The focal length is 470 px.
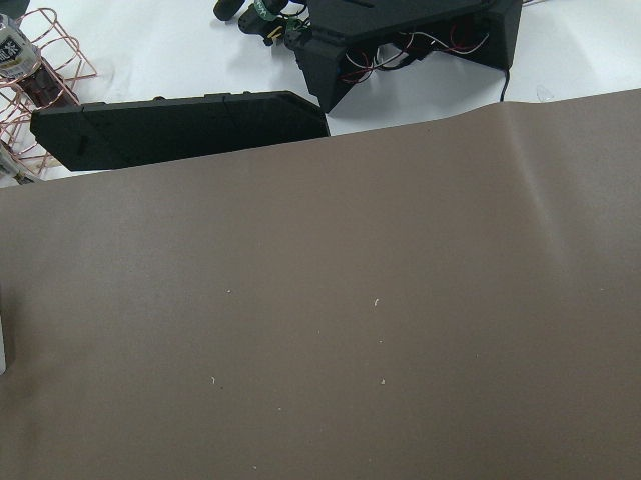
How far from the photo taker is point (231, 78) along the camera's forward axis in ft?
2.470

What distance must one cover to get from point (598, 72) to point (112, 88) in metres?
0.752

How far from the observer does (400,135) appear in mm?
507

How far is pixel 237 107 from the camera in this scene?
523 mm

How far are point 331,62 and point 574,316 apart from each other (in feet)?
1.276

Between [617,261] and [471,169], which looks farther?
[471,169]

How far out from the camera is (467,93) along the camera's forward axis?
25.45 inches

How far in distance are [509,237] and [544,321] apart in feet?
0.270

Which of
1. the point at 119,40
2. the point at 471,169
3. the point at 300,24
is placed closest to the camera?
the point at 471,169

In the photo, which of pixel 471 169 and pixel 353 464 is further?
pixel 471 169

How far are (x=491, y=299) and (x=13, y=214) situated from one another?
556 mm

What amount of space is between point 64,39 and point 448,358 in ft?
3.043

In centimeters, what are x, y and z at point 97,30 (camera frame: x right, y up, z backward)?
(-42.8, 40.8, -89.1)

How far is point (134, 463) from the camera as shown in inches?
15.95

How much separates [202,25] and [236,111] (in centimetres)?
40.3

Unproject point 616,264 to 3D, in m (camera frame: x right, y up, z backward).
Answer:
(0.254, -0.019, -0.400)

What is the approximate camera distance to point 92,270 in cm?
50.7

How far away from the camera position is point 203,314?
45.7 centimetres

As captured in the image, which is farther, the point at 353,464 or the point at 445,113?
the point at 445,113

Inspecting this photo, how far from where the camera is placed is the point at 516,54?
2.172 ft

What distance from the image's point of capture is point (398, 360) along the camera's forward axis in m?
0.400

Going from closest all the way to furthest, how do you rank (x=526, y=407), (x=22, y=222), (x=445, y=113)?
(x=526, y=407), (x=22, y=222), (x=445, y=113)

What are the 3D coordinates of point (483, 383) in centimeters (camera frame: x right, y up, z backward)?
(13.2, -11.5, -37.9)
